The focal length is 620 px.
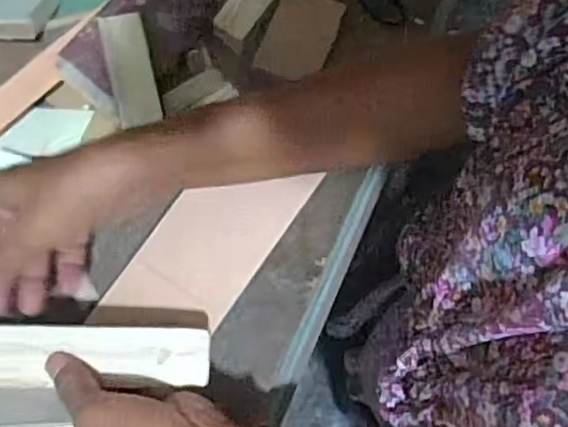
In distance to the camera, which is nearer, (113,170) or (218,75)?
(113,170)

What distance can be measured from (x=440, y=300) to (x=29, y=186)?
0.24m

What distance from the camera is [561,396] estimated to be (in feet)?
0.80

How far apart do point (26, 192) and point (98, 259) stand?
135mm

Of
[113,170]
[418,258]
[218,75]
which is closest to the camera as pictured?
[113,170]

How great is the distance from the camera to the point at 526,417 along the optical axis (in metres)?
0.25

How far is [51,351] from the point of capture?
369 millimetres

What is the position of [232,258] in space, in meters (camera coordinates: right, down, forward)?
(-0.035, 0.031, 0.439)

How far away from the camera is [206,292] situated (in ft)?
1.42

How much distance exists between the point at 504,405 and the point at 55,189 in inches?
9.84

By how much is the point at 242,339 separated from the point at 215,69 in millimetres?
205

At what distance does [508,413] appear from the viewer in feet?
0.86

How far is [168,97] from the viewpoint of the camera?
1.530 ft

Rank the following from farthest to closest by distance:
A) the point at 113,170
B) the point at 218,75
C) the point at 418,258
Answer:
the point at 218,75
the point at 418,258
the point at 113,170

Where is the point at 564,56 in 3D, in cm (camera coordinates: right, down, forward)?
(13.2, -7.4, 27.9)

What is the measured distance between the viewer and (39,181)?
1.122 feet

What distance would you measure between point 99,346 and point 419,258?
213 millimetres

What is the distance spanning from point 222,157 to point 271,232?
0.342 feet

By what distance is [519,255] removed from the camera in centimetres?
28.7

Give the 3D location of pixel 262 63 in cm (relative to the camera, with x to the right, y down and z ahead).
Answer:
(-1.6, -11.8, 48.6)

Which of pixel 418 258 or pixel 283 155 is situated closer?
pixel 283 155

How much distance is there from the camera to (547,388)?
0.825 feet

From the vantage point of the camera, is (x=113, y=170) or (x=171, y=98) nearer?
(x=113, y=170)
